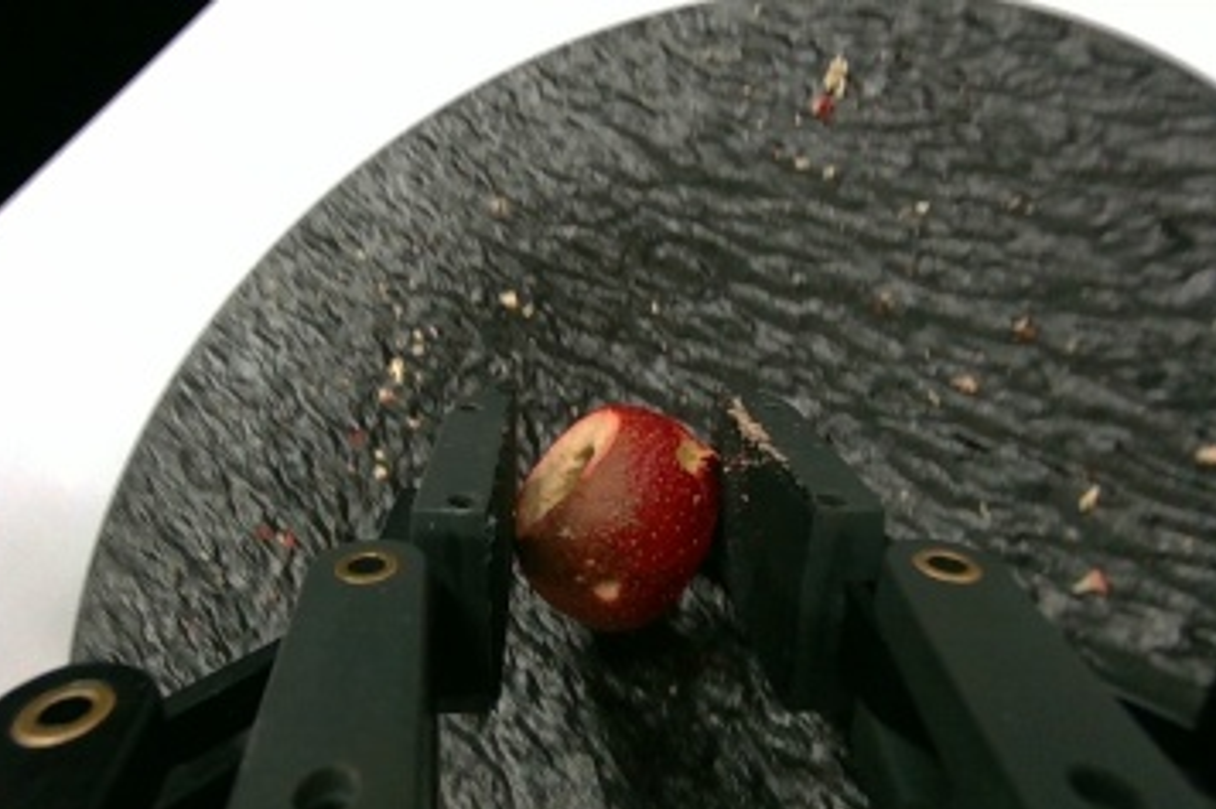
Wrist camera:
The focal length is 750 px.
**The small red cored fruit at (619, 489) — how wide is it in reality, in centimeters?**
2.3

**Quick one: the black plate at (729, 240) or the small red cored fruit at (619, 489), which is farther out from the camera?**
black plate

